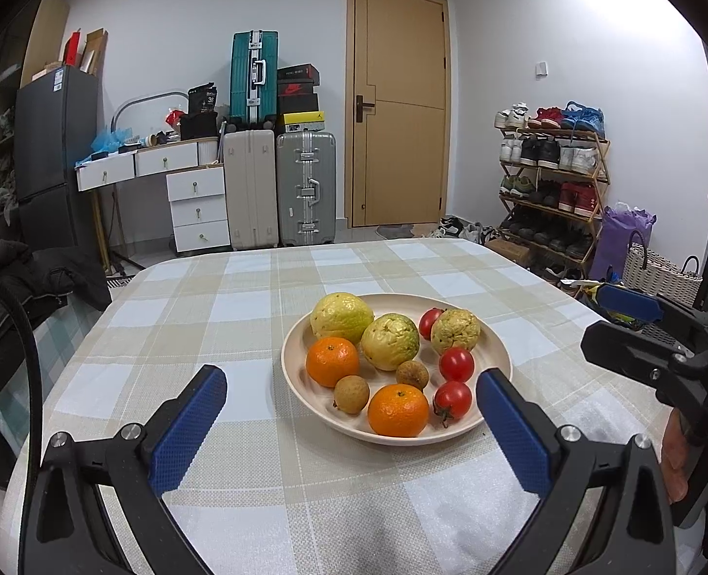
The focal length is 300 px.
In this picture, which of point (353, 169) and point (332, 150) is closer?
point (332, 150)

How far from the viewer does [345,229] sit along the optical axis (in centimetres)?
244.8

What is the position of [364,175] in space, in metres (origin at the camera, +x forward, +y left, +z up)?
(2.317, -0.087, 0.906)

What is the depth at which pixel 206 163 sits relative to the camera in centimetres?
152.1

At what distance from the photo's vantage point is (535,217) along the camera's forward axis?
157.9cm

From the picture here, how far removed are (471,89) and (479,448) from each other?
8.967 feet

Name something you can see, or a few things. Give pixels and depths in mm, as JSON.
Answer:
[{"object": "small brown longan", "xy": [351, 394], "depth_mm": 203}, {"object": "wrinkled guava", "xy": [454, 330], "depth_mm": 252}, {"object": "pale round plate", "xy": [300, 365], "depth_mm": 253}, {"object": "large yellow-green guava", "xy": [341, 316], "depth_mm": 259}, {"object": "mandarin", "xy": [333, 361], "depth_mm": 224}]

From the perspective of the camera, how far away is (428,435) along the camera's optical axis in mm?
190

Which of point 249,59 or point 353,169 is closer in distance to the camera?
point 249,59

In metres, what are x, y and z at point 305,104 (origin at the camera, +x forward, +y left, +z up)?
(1.624, 0.302, 1.155)

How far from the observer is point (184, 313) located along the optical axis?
0.340m

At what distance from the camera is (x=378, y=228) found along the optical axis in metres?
2.485

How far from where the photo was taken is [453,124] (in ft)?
7.585

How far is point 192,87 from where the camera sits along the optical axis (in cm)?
160.5

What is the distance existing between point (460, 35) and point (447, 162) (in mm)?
1318

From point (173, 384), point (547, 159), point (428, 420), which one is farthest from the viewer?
point (547, 159)

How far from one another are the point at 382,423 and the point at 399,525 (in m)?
0.069

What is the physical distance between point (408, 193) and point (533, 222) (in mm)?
1205
